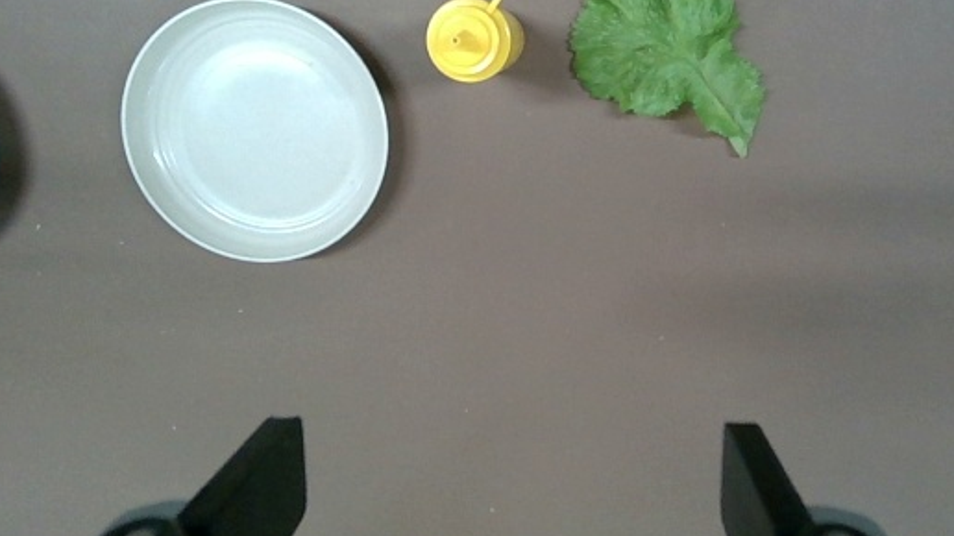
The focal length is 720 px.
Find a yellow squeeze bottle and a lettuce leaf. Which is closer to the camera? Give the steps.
Yellow squeeze bottle: at (474, 37), depth ≈ 38.9 cm
Lettuce leaf: at (655, 28), depth ≈ 52.5 cm
Compare the depths: 38.9 < 52.5
Closer: yellow squeeze bottle
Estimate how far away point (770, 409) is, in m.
0.59
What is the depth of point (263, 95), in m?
0.54
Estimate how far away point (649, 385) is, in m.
0.59
